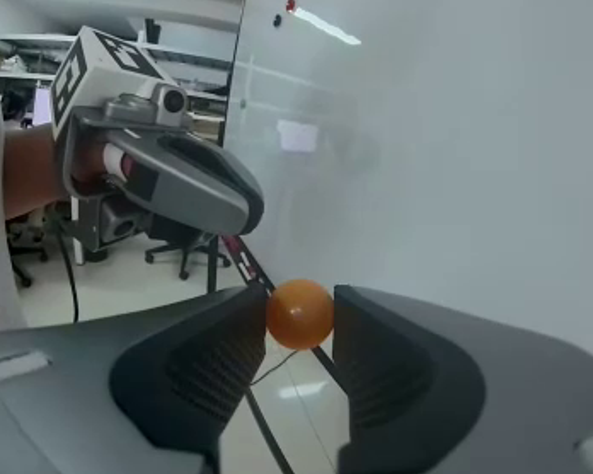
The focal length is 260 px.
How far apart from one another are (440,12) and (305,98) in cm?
25.4

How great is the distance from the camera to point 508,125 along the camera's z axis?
0.473 feet

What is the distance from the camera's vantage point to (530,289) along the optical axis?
0.489 ft

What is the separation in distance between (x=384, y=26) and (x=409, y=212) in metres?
0.216

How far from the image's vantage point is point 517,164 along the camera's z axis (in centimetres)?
14.6

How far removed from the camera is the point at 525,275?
0.498ft

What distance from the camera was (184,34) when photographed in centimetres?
264.6

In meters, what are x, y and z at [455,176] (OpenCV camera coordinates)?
(0.135, -0.045, 0.192)

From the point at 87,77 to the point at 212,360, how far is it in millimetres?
170

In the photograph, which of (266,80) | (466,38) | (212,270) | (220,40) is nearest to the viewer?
(466,38)

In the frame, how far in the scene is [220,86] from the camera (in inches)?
103.79

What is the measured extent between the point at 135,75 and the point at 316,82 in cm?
29.0

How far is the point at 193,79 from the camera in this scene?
2.599m

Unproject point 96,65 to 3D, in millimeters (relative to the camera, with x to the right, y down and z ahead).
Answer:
(-126, -96, 111)

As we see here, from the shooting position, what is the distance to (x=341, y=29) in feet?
0.925

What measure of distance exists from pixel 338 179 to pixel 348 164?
0.028m

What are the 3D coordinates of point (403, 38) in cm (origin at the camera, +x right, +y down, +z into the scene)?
(11.5, -20.3, 20.4)

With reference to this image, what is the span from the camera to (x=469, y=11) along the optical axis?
0.454 feet

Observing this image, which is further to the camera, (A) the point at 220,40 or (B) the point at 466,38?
(A) the point at 220,40

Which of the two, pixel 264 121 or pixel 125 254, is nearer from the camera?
pixel 264 121

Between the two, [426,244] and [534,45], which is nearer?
[534,45]

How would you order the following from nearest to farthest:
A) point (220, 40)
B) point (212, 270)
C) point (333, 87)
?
point (333, 87), point (212, 270), point (220, 40)

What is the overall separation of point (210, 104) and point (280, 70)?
8.021 feet
